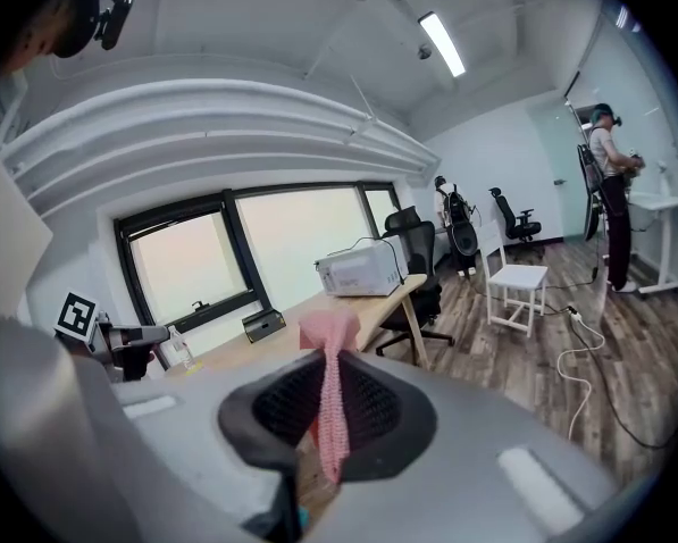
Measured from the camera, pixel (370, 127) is 1.35 meters away.
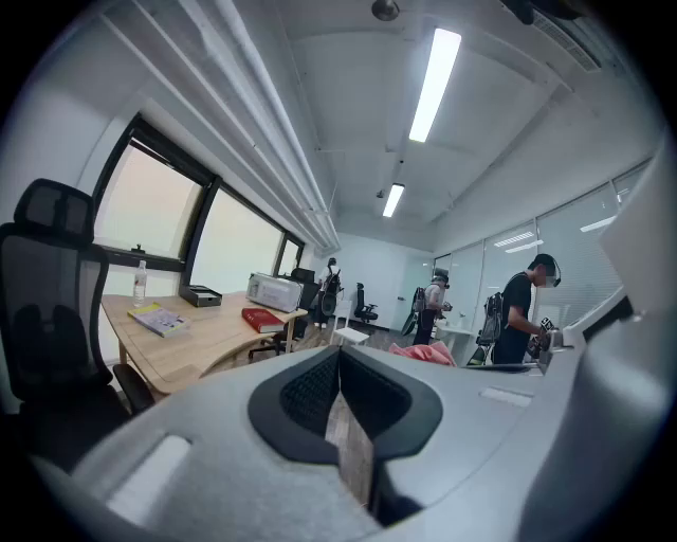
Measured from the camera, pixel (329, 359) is 0.10 meters away.
